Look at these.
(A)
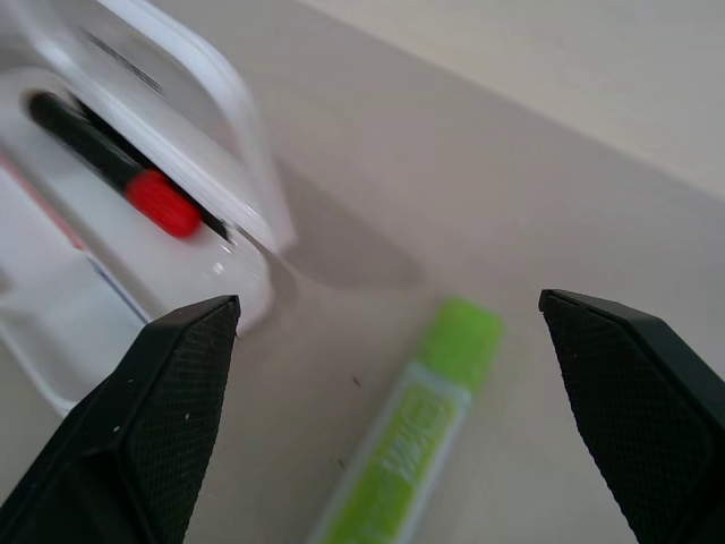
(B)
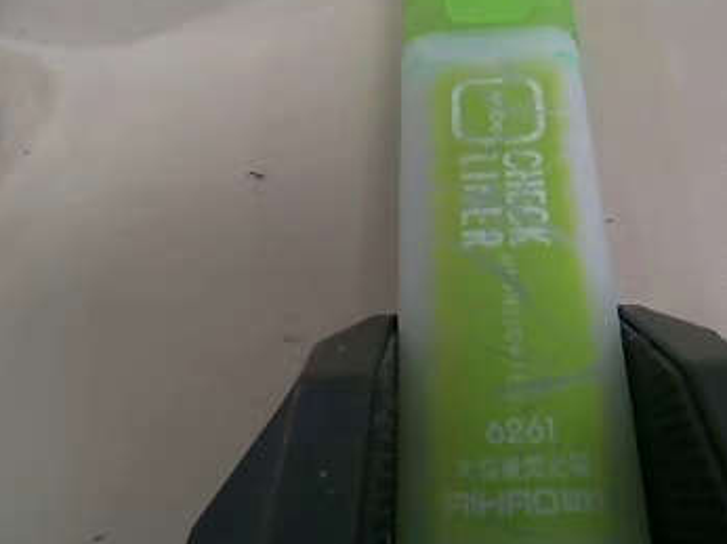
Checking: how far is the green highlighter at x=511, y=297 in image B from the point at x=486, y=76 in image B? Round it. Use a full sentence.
The actual distance between the green highlighter at x=511, y=297 in image B and the point at x=486, y=76 in image B is close to 3 centimeters.
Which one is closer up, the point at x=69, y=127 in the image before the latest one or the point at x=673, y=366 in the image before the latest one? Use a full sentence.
Looking at the point at x=69, y=127 in the image before the latest one and the point at x=673, y=366 in the image before the latest one, the camera sits closer to the point at x=673, y=366 in the image before the latest one.
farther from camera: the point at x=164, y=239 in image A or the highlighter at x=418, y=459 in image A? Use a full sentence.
Given the point at x=164, y=239 in image A and the highlighter at x=418, y=459 in image A, the farther one from the lens is the point at x=164, y=239 in image A.
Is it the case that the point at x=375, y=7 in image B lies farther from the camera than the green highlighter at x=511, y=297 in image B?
yes
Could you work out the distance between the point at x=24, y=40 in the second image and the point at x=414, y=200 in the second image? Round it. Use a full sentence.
Going straight from the point at x=24, y=40 in the second image to the point at x=414, y=200 in the second image covers 9 centimeters.
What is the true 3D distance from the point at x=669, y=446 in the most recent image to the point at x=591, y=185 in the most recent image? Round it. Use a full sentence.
Measured in 3D, the distance from the point at x=669, y=446 in the most recent image to the point at x=591, y=185 in the most recent image is 4 centimeters.
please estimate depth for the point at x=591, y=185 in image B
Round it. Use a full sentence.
Looking through the camera, the point at x=591, y=185 in image B is about 10 centimeters away.
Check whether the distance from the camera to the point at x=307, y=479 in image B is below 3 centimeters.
no
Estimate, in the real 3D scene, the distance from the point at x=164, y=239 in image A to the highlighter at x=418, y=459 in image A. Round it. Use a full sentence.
The straight-line distance between the point at x=164, y=239 in image A and the highlighter at x=418, y=459 in image A is 14 centimeters.
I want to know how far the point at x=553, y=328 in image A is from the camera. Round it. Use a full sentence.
The camera sees the point at x=553, y=328 in image A at a depth of 10 centimeters.
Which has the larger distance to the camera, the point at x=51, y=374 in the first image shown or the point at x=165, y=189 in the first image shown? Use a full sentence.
Comparing the point at x=51, y=374 in the first image shown with the point at x=165, y=189 in the first image shown, the object at greater depth is the point at x=165, y=189 in the first image shown.
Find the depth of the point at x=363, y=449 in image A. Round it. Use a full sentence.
The picture puts the point at x=363, y=449 in image A at a depth of 15 centimeters.
